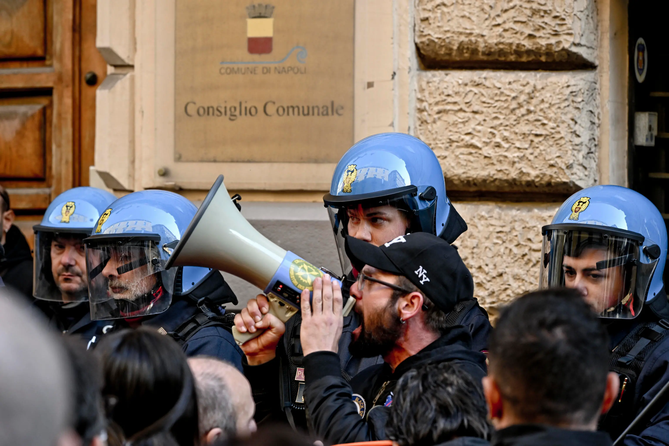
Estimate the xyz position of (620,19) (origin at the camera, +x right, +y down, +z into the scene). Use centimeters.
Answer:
(146, -104, 798)

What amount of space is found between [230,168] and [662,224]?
121 inches

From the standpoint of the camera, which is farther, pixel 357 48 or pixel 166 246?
pixel 357 48

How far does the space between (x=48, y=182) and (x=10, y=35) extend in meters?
0.95

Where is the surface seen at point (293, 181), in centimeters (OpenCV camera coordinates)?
(-22, -22, 833)

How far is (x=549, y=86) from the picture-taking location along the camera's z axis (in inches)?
302

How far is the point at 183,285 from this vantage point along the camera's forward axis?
6406mm

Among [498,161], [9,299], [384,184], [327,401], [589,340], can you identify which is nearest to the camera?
[9,299]

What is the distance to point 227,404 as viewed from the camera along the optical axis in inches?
146

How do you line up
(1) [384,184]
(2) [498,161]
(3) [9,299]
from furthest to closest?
(2) [498,161]
(1) [384,184]
(3) [9,299]

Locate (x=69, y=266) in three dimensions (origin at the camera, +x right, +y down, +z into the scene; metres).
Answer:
(-1.39, 0.23, 8.22)

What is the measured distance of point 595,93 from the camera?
307 inches

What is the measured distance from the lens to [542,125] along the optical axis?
25.1ft

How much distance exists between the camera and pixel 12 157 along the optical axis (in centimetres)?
991

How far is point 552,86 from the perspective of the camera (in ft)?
25.1

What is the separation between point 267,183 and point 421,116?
0.97m

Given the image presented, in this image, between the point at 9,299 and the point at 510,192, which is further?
the point at 510,192

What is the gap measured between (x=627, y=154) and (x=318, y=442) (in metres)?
4.80

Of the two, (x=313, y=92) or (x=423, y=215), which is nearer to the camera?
(x=423, y=215)

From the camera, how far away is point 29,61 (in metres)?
9.87

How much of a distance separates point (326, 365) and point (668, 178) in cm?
436

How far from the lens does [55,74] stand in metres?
9.79

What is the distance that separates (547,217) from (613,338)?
2.14 metres
